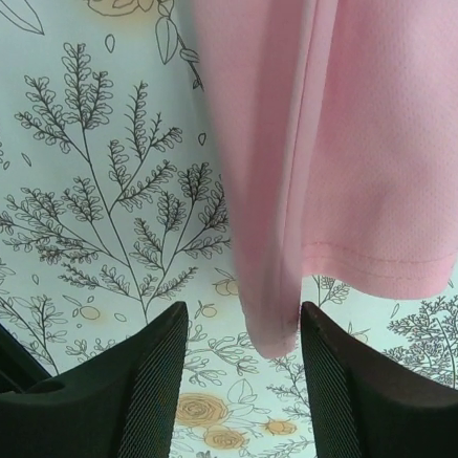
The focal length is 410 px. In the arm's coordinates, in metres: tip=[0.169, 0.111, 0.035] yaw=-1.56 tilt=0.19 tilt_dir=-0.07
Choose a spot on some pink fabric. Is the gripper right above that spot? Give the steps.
Pink fabric: pixel (394, 131)
Spot straight below the gripper: (242, 309)
Gap right in the image ~ 0.041 m
Gap up in the image ~ 0.066 m
Image right, in the arm's axes = (cos(yaw), sin(yaw)) = (cos(-1.56), sin(-1.56)) = (0.011, -1.000)
Image up, in the arm's axes = (-sin(yaw), cos(yaw)) = (1.000, 0.011)
Move = gap right * image right + gap up * image up = 0.041 * (0.011, -1.000) + 0.066 * (1.000, 0.011) = (0.066, -0.040) m
New position = tip + move = (0.169, 0.111) + (0.066, -0.040) = (0.235, 0.071) m
Distance to move = sqrt(0.066**2 + (-0.040)**2) = 0.077 m
Lined up (within 0.02 m)? 0.077 >= 0.02, so no
